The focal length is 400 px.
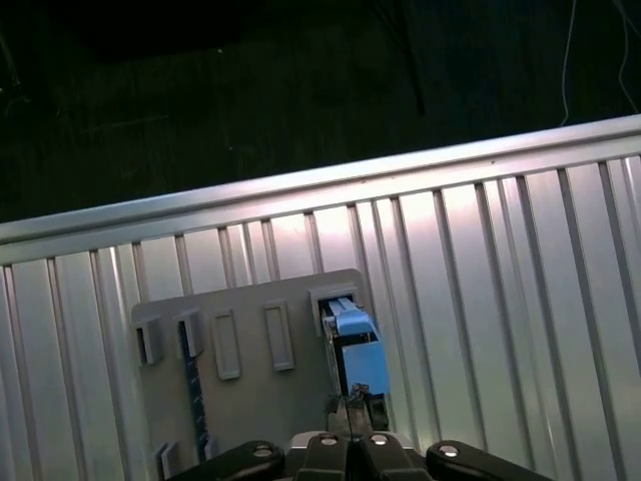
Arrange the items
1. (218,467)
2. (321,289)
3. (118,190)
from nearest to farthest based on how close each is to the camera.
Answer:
(218,467) → (321,289) → (118,190)

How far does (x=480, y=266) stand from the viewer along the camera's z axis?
1.190 ft

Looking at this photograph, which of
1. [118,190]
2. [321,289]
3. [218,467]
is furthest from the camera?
[118,190]

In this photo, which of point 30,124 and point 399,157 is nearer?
point 399,157

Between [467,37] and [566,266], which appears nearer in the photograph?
[566,266]

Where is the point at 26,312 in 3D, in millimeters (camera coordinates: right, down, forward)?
(-264, 60, 354)

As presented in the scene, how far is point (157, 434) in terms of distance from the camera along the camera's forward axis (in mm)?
344

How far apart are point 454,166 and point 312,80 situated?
0.932 metres

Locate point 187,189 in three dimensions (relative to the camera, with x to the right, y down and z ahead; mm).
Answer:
(-385, -164, 1163)

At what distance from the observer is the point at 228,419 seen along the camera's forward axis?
34.5cm

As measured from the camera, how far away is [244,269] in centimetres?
35.8

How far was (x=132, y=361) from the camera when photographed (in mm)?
353

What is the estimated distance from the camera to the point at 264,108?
1.178 metres

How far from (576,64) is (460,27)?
1.261 feet

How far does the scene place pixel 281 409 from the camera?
1.134ft

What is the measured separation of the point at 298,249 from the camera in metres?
0.360

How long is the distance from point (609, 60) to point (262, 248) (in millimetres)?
1423

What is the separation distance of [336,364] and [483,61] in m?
1.282

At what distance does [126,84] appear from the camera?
117.4 centimetres

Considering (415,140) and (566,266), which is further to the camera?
(415,140)

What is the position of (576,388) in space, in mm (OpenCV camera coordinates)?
(235, 130, 359)

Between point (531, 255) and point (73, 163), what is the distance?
4.089ft

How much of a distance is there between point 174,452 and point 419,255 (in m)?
0.274
